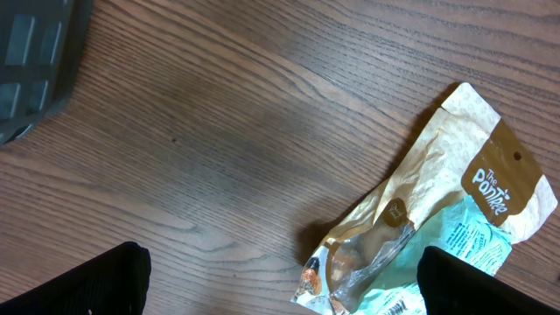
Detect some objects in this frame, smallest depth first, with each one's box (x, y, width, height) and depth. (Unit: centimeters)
1. dark gray plastic basket: [0, 0, 92, 146], 17.2 cm
2. brown paper snack bag: [292, 83, 265, 231], 21.0 cm

